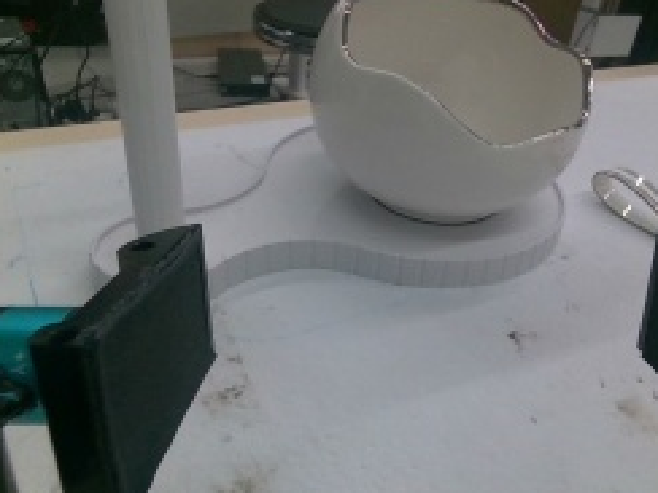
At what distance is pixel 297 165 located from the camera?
0.334m

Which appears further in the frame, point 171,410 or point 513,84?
point 513,84

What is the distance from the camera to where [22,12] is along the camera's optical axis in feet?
8.012

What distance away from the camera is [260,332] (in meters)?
0.238

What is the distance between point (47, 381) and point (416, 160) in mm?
198

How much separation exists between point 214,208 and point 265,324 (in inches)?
3.00

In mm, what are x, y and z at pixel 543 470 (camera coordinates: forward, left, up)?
(189, -72, -75)

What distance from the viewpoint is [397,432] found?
20.0 centimetres

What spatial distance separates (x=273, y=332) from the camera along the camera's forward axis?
0.782 feet

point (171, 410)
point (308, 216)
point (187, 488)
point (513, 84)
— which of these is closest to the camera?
point (171, 410)

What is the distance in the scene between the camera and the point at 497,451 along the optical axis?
0.640 feet

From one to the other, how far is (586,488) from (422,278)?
0.113 metres

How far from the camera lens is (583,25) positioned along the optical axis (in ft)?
7.135

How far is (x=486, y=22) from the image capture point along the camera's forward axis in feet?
1.034

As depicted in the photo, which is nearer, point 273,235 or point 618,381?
point 618,381

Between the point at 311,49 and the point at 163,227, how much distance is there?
0.953 metres

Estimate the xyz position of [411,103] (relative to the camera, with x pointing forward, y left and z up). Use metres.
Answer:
(0.233, -0.033, 0.057)

